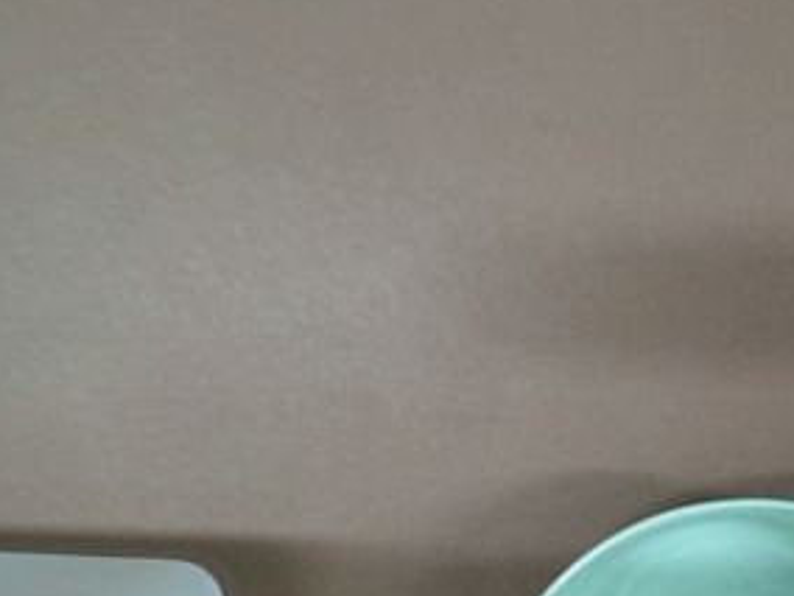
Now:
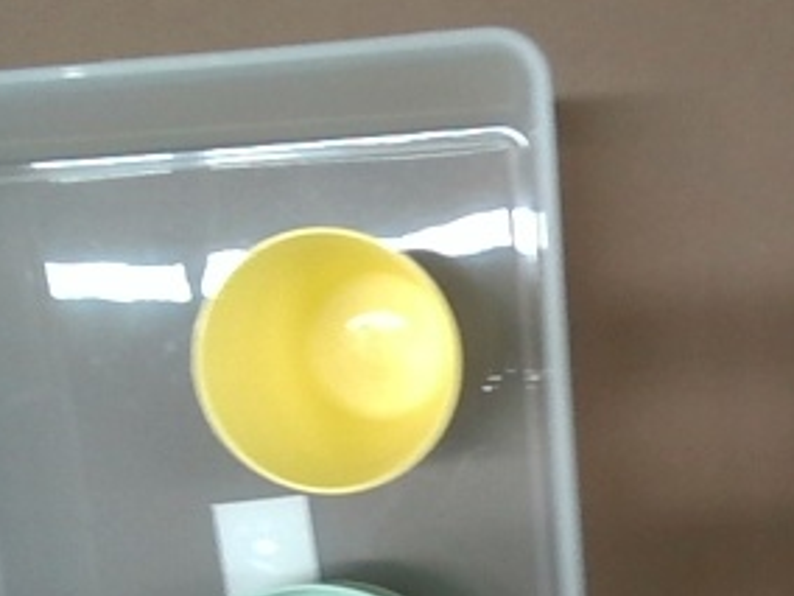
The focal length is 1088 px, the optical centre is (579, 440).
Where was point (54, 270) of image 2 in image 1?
out of view
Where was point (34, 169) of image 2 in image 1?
out of view
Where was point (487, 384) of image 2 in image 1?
out of view
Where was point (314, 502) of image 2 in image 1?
out of view
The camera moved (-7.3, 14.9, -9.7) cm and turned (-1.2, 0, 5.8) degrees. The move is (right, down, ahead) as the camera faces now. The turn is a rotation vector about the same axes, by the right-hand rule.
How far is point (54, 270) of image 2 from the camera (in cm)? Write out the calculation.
Match in image 1: out of view, so can't triangulate
Depth ≈ 39.4 cm
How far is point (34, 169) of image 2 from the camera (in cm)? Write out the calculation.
Match in image 1: out of view, so can't triangulate
Depth ≈ 38.7 cm
